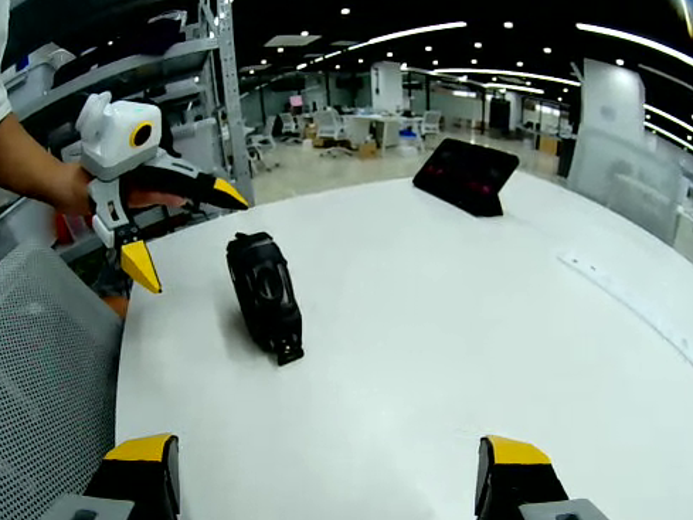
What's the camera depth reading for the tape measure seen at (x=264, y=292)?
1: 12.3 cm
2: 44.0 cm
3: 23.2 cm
3: 23.2 cm
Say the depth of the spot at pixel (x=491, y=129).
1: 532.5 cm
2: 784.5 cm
1: 532.5 cm
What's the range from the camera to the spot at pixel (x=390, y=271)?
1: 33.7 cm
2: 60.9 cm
1: 33.7 cm
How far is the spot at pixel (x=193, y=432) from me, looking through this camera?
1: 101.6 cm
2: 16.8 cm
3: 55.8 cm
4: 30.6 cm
2: 16.8 cm
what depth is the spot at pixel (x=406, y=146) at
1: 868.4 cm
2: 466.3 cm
2: 466.3 cm
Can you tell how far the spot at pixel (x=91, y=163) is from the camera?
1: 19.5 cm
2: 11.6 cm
1: 19.5 cm
